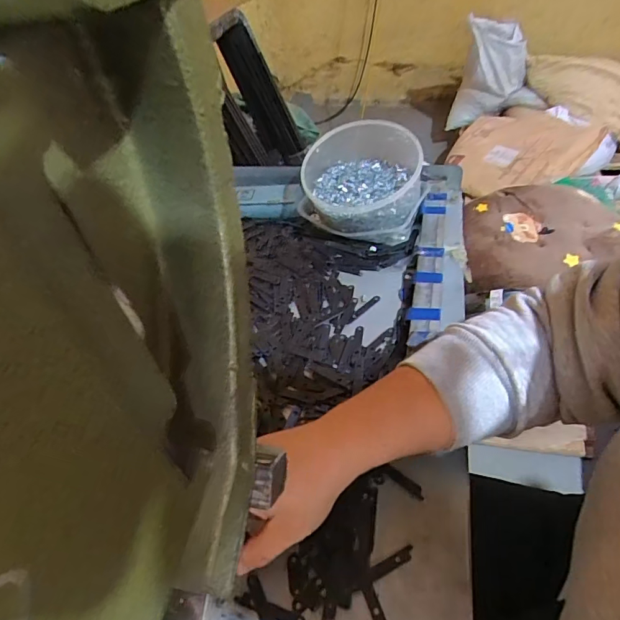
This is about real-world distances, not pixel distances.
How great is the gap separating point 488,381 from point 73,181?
0.989 ft

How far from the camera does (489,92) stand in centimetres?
203.8

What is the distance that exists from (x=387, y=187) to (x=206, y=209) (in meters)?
0.471

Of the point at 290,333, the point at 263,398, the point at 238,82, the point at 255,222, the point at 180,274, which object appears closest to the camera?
the point at 180,274

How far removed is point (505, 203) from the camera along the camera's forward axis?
1.075 metres

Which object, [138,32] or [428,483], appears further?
[428,483]

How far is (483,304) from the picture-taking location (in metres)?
1.005

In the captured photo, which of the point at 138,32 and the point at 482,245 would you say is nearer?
the point at 138,32

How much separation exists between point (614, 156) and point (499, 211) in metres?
1.143

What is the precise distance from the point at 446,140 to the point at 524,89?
0.388 m

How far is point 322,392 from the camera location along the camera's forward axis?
0.440 meters

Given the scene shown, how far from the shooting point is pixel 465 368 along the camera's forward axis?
34.2cm

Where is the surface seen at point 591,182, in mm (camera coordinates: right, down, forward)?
(1040, -470, 1714)

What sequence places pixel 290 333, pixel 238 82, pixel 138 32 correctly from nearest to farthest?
pixel 138 32
pixel 290 333
pixel 238 82

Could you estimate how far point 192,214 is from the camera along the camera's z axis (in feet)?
0.509

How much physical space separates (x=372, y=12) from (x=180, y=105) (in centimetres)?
231.1

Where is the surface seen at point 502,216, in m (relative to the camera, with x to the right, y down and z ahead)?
(0.434, -0.211, 1.043)

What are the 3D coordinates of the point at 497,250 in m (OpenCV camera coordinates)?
(0.397, -0.127, 0.983)

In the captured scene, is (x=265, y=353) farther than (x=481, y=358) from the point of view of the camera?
Yes

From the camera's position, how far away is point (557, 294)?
1.150ft

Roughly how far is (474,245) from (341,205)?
56.2 centimetres

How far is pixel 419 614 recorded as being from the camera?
1.036ft

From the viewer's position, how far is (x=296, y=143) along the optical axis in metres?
1.961
